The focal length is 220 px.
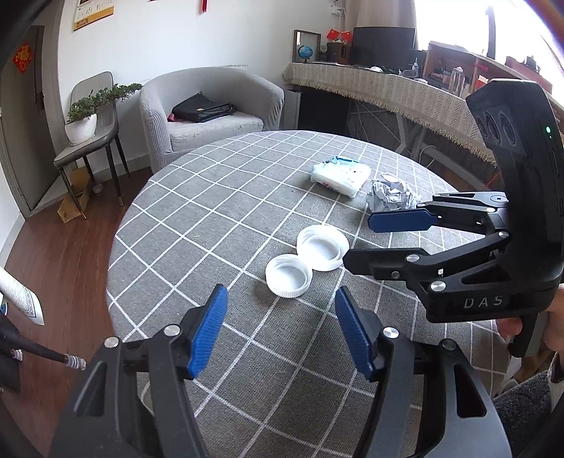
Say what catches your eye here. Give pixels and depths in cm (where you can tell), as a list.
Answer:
- grey checked cloth (212, 211): 19.6 cm
- grey armchair (220, 130): 90.5 cm
- blue-and-white tissue pack (340, 174): 22.4 cm
- potted plant (85, 120)
- cloth-covered desk (388, 85): 72.0 cm
- crumpled silver wrapper (390, 196): 18.1 cm

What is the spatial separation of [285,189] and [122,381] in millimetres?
219

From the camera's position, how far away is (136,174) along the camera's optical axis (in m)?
1.263

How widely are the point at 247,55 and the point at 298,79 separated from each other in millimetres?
417

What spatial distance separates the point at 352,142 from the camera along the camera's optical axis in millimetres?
372

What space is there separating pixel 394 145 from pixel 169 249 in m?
1.506

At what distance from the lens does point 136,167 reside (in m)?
1.287

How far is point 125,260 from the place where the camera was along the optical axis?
146 millimetres

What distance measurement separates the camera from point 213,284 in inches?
5.55

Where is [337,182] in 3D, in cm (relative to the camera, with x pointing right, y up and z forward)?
(6.0, 5.4, 21.9)

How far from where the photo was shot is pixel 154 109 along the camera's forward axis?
653 millimetres

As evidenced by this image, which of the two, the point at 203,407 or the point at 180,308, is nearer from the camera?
the point at 203,407

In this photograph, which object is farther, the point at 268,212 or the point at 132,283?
the point at 268,212

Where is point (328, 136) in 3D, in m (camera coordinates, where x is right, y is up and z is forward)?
(0.093, 0.189, 0.384)

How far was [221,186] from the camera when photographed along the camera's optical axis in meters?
0.229

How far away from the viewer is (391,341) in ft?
0.209

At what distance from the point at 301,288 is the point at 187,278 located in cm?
8.0

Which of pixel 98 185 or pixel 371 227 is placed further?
pixel 98 185
